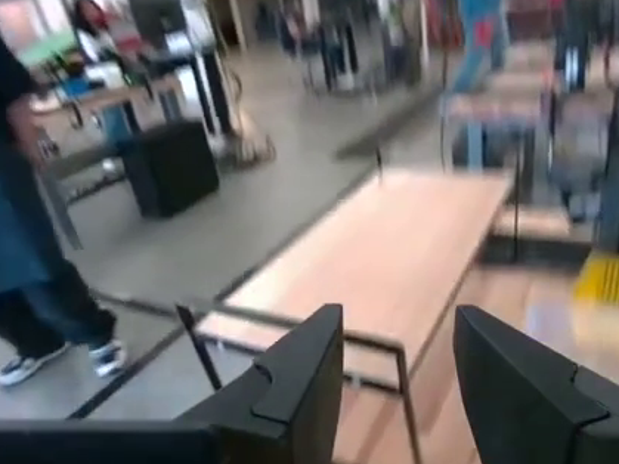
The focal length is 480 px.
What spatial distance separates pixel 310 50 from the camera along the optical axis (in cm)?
527.0

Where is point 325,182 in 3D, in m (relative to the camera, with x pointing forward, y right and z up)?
(3.738, 0.136, 0.382)

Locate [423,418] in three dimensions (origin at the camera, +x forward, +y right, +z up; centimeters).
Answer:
(46.5, 11.5, -18.8)

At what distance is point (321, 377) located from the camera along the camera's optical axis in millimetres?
73

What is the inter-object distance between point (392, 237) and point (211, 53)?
151.70 inches

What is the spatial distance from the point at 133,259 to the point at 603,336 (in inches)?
113.29

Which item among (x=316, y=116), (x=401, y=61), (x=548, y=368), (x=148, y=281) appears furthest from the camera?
(x=316, y=116)

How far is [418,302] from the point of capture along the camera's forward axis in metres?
0.40

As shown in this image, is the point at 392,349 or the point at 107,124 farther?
the point at 107,124

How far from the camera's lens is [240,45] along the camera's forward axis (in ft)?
16.90

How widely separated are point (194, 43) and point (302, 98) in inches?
67.88

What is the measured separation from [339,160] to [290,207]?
101.8 cm

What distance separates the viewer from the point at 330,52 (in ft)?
16.88

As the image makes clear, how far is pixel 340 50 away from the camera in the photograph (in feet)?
16.66

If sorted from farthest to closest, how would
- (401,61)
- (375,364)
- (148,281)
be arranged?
(401,61), (148,281), (375,364)

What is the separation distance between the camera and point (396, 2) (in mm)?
4496

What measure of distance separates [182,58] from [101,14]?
64.3 cm

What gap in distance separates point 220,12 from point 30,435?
5428 millimetres

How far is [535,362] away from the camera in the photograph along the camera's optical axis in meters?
0.07

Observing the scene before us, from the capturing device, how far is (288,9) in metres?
5.23

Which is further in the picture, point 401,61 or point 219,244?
point 401,61

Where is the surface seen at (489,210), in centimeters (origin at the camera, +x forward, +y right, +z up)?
(53.1, 20.7, 2.5)

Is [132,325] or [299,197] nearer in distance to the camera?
[132,325]
